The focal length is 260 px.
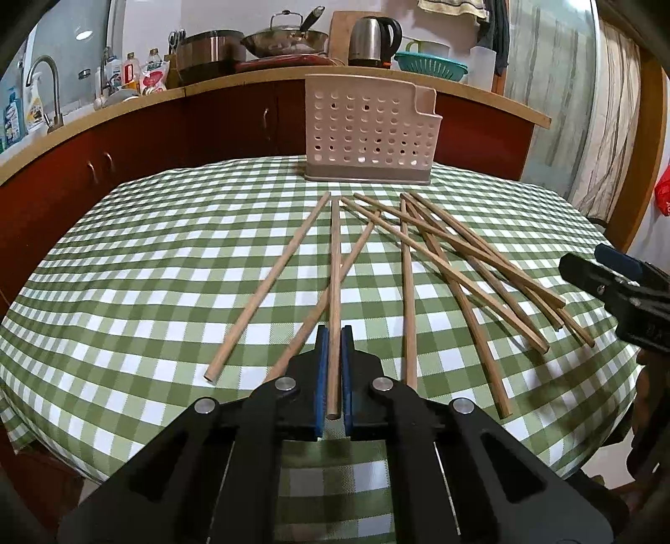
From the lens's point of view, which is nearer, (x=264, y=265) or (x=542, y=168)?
(x=264, y=265)

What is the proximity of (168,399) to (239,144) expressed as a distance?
804mm

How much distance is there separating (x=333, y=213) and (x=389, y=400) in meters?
0.207

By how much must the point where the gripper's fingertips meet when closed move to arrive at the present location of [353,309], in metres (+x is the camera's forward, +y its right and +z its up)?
(0.036, 0.012, 0.009)

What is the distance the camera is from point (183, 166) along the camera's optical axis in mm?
745

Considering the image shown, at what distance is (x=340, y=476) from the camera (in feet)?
0.292

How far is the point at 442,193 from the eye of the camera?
0.330m

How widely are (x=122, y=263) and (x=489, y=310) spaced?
328mm

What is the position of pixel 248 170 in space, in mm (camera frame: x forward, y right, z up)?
(370, -137, 158)

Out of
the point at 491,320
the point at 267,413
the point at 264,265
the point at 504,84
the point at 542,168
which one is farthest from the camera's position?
the point at 542,168

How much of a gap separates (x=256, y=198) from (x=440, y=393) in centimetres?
27.2

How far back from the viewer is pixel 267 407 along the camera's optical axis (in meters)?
0.064

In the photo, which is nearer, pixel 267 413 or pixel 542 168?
pixel 267 413

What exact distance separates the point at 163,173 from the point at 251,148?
15.99 inches

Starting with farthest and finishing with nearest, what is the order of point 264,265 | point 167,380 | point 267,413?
point 264,265, point 167,380, point 267,413

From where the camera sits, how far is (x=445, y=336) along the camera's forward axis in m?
0.150

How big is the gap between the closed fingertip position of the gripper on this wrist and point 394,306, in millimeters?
56

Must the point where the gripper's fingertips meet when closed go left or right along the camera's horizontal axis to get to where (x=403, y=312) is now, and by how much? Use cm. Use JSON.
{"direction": "right", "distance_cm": 4.5}

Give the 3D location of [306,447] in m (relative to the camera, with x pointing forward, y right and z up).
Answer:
(0.100, -0.014, -0.084)

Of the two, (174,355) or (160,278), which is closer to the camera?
(174,355)

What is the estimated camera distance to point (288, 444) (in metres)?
0.100

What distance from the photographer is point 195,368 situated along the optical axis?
0.413 ft

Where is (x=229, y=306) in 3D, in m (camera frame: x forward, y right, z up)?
(0.164, -0.072, -0.025)

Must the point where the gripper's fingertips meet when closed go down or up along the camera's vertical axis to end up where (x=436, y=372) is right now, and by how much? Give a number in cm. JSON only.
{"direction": "down", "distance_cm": 2.4}

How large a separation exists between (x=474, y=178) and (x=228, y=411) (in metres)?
0.489

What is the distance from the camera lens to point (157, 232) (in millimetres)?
235

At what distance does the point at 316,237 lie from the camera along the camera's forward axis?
0.231 m
